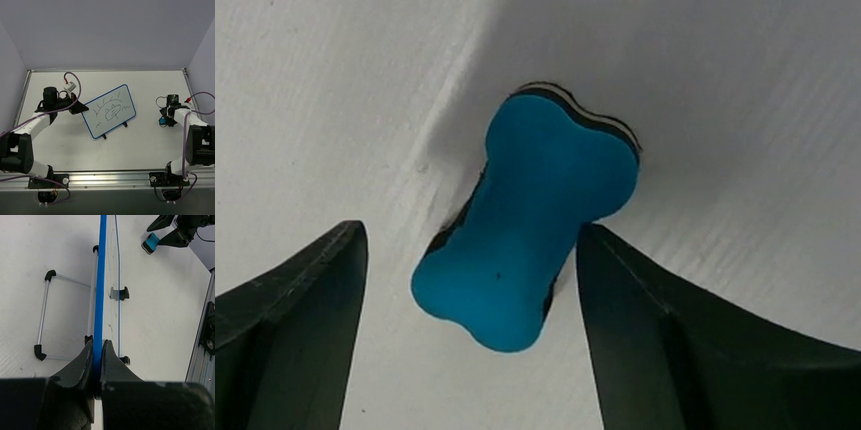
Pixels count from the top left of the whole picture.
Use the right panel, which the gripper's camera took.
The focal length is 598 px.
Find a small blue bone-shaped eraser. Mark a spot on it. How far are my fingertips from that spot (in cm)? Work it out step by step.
Where the fingertips would meet: pixel (460, 228), depth ≈ 14.9 cm
Small blue bone-shaped eraser: pixel (527, 221), depth ≈ 15.2 cm
Ahead = object depth - fingertip depth = 15.2 - 14.9 = 0.3 cm
Right of the fingertips ≈ 1.7 cm
Down from the fingertips ≈ -0.1 cm
Straight-line distance = √(ahead² + right² + down²) = √(0.3² + 1.7² + (-0.1)²) = 1.7 cm
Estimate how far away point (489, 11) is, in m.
0.158
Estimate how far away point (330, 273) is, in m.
0.114
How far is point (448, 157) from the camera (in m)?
0.175
